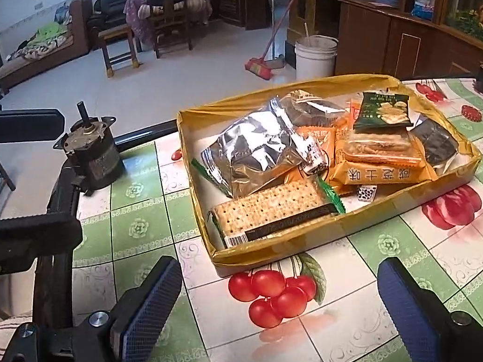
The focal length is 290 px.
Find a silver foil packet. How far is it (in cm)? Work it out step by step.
Location: (261, 146)
Edge pixels: (212, 180), (295, 128)
Size in the image = √((295 − 212)² + (180 − 128)²) = 98 px
Physical size ≈ 8.6 cm
Depth = focal length × physical size ÷ size in the image = 290 × 8.6 ÷ 98 = 25.4 cm
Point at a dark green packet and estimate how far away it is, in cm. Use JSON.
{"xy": [382, 110], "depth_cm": 24.7}
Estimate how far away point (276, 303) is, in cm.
19.1
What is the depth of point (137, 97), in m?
2.049
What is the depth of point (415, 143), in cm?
26.0
